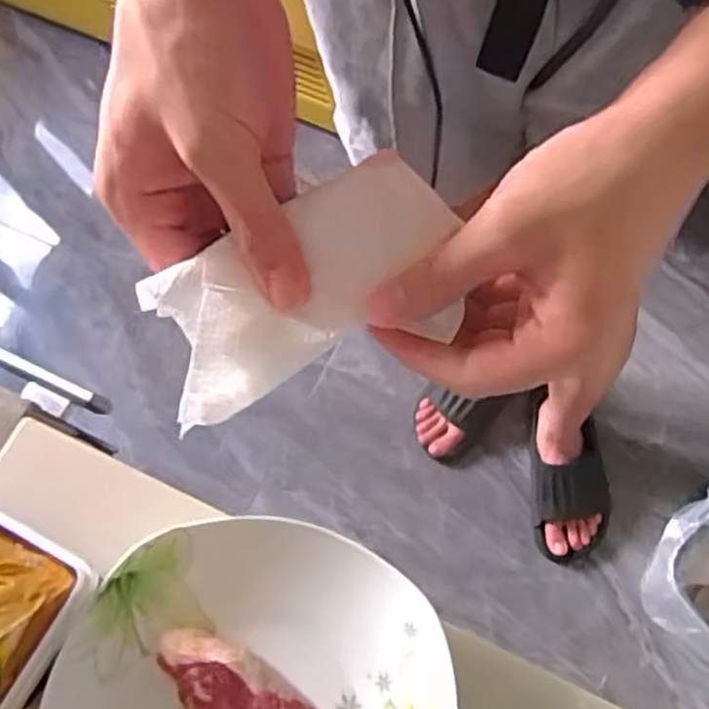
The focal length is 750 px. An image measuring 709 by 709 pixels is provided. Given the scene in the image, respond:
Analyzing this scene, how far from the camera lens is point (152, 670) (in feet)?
1.255

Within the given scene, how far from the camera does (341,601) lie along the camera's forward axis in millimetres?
372

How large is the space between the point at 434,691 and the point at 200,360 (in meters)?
0.192

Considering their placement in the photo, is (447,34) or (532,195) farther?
(447,34)

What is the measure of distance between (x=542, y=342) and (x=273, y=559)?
0.646 feet

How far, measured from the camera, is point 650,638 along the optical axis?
1099 mm

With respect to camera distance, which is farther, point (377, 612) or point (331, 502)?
point (331, 502)

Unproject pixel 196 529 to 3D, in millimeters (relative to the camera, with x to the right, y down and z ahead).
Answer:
(-79, 89, 388)

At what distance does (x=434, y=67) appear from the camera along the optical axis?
0.568 meters

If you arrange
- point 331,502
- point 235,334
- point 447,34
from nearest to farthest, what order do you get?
point 235,334 < point 447,34 < point 331,502

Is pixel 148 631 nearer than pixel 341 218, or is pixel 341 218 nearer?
pixel 341 218

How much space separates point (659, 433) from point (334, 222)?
108.1 centimetres

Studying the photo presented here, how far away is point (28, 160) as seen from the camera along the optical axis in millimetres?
1689

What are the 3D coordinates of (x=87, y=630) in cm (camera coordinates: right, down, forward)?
(-12.9, 13.6, 37.9)

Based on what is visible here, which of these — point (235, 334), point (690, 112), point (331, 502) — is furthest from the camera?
point (331, 502)

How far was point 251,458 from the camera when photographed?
4.316 feet

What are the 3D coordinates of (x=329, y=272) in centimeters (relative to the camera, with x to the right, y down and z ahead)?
(-0.9, -3.1, 30.0)

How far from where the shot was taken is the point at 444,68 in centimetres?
56.5

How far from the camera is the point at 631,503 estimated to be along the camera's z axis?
119.2 centimetres

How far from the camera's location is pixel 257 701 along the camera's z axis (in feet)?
1.180

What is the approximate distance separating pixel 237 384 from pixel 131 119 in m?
0.098

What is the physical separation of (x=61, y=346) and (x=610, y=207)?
4.534ft

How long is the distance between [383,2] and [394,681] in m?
0.445
